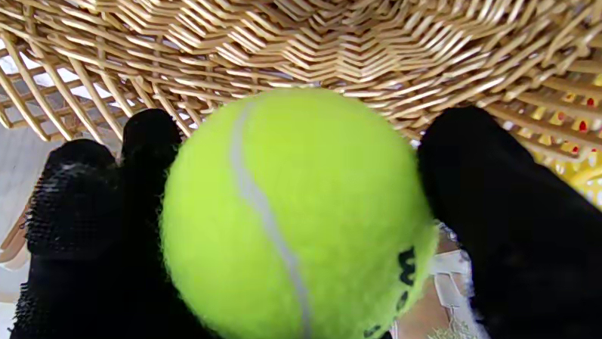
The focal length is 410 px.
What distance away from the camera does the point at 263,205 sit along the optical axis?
0.076m

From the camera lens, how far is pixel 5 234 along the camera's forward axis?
436 mm

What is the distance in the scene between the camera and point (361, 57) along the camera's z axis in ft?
0.659

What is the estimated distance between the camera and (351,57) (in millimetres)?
203

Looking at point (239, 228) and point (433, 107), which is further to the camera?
point (433, 107)

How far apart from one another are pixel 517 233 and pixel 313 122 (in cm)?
3.9

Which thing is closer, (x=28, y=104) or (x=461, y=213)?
(x=461, y=213)

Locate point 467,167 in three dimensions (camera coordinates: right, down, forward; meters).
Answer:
(0.031, 0.000, 0.081)

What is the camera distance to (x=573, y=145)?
164mm

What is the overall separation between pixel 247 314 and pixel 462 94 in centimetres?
15.1

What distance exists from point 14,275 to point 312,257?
48.7 cm

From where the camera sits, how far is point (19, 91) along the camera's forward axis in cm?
17.6

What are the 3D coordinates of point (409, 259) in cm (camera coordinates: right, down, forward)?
(2.2, 1.8, 8.8)

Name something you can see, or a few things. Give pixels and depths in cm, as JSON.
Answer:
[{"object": "tennis ball", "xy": [296, 222], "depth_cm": 7.6}]

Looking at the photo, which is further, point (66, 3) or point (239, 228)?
point (66, 3)

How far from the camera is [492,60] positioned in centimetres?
17.7

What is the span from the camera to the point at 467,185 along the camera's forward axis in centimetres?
7.9

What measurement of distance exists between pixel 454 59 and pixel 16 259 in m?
0.484
